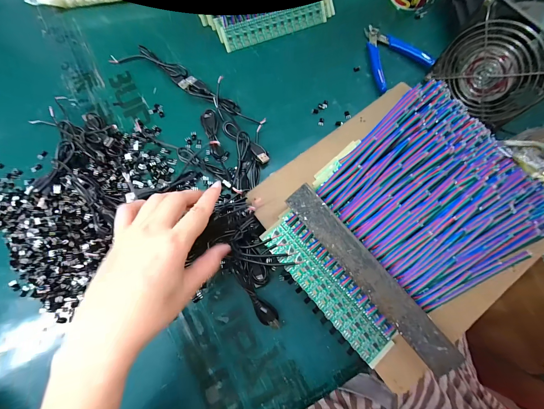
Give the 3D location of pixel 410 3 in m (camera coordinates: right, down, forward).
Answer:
(0.211, -0.306, 0.379)

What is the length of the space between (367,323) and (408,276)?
6.1 centimetres

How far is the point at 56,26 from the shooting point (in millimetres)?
385

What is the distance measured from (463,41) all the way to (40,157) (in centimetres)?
54.7

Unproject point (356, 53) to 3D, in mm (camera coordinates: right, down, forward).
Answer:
(126, -225, 371)

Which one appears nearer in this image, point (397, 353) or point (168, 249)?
point (168, 249)

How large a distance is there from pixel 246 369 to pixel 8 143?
423 millimetres

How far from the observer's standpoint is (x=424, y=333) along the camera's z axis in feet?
0.735

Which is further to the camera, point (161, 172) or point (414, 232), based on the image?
point (161, 172)

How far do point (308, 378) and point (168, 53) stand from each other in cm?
47.1

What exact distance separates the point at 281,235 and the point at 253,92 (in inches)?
8.51

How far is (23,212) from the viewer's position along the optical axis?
0.296 m

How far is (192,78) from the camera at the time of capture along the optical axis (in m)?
0.348

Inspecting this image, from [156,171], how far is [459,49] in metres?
0.401

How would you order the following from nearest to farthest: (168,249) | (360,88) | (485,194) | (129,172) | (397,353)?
(168,249) < (485,194) < (397,353) < (129,172) < (360,88)

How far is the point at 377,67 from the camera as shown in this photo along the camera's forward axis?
0.357m

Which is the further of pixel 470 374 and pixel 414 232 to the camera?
pixel 470 374

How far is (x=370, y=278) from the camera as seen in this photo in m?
0.238

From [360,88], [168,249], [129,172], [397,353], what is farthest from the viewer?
[360,88]

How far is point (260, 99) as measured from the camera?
0.356 metres

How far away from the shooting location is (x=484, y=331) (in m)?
0.638

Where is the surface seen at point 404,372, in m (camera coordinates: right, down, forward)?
(0.127, 0.161, 0.238)

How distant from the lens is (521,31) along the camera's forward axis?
25.0 cm
